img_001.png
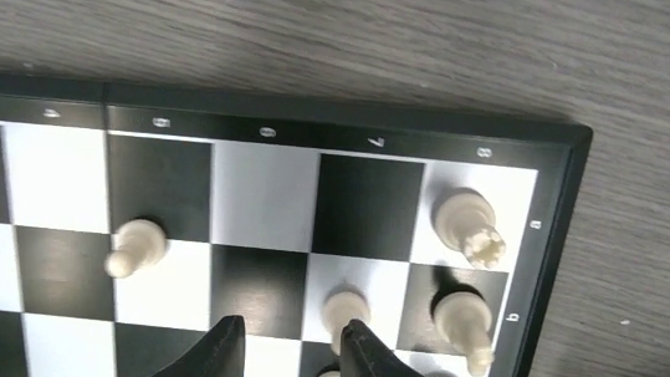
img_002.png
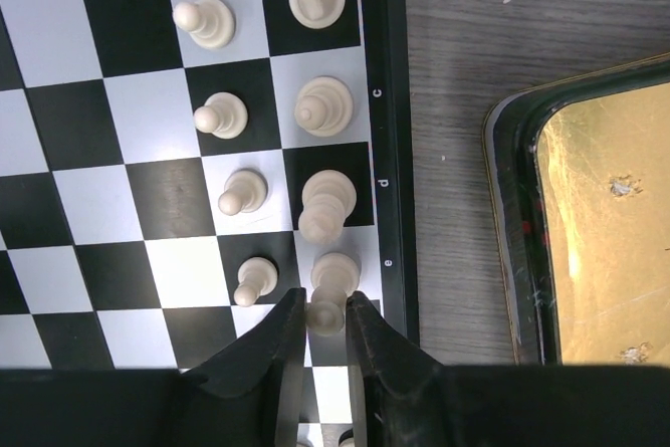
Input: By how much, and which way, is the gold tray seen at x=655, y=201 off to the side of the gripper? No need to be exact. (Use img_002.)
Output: The side offset from the fingertips to the gold tray seen at x=655, y=201 works out to 13 centimetres to the right.
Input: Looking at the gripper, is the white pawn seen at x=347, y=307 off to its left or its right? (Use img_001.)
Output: Horizontally, the white pawn seen at x=347, y=307 is offset from the gripper to the right.
